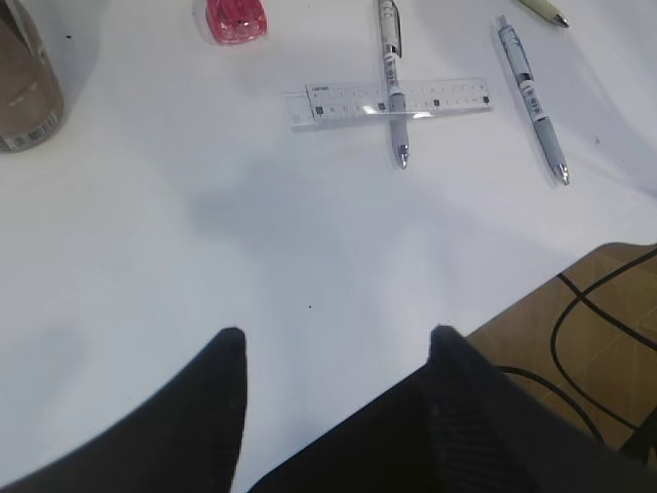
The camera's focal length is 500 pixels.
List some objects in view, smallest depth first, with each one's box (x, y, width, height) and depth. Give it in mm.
brown bottle: [0, 0, 64, 153], 255 mm
clear plastic ruler: [283, 78, 210, 52], 339 mm
gray pen: [378, 0, 32, 169], 379 mm
gray pen: [498, 16, 72, 169], 404 mm

